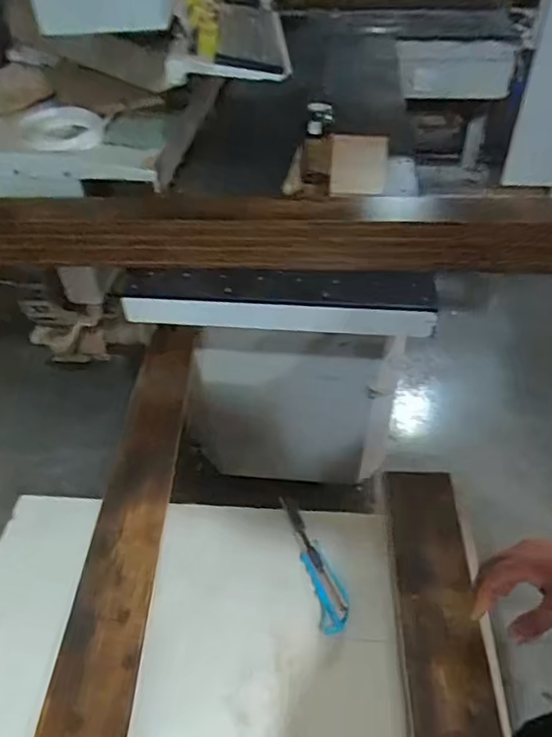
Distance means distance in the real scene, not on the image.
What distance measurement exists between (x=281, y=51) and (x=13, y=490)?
1.582 meters

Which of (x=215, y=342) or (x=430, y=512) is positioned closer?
(x=430, y=512)

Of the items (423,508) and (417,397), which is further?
(417,397)

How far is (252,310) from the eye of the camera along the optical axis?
106.6 cm

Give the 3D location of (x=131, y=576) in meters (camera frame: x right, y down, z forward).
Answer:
(-0.199, 0.286, 0.759)

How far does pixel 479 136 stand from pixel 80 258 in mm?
2113

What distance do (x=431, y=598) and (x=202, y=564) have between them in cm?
30.7

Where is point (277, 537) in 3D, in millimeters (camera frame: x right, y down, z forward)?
(3, 245, 798)

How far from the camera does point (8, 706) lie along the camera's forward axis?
2.198 ft

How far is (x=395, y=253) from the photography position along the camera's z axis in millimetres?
1061

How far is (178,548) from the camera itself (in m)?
0.765

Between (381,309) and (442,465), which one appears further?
(442,465)

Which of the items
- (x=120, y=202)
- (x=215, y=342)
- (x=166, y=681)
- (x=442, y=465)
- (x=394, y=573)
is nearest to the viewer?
(x=166, y=681)

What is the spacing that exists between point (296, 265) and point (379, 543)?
55.2 cm

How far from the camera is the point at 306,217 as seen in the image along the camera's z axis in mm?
1034

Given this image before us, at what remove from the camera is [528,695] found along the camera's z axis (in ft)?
4.451

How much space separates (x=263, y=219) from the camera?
104.5 cm

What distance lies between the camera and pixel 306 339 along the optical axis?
4.341 ft

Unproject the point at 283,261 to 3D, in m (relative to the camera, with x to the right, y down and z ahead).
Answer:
(0.015, -0.209, 1.078)

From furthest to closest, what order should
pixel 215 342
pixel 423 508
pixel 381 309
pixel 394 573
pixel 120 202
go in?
pixel 215 342 > pixel 120 202 > pixel 381 309 > pixel 423 508 > pixel 394 573

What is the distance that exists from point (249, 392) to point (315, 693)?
2.912 ft

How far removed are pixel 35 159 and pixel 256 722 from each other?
1.119 m

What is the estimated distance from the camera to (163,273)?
3.671 feet
